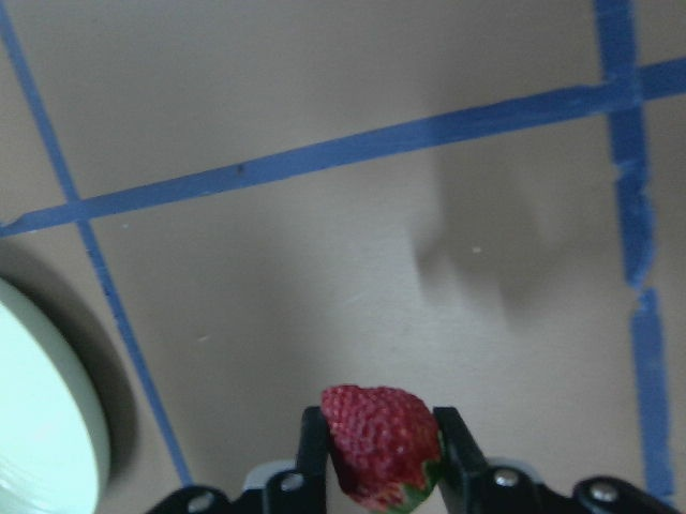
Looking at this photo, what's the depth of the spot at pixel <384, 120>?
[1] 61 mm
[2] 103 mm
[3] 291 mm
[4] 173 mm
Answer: [4] 173 mm
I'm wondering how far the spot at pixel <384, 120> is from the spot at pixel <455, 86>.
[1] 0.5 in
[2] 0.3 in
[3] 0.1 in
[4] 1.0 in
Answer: [4] 1.0 in
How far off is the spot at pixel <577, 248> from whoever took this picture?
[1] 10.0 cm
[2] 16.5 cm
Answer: [2] 16.5 cm
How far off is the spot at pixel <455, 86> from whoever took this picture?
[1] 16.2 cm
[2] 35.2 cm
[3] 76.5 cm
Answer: [1] 16.2 cm
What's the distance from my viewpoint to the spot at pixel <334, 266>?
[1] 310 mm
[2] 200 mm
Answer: [2] 200 mm
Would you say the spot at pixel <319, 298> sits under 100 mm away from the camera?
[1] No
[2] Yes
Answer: [1] No
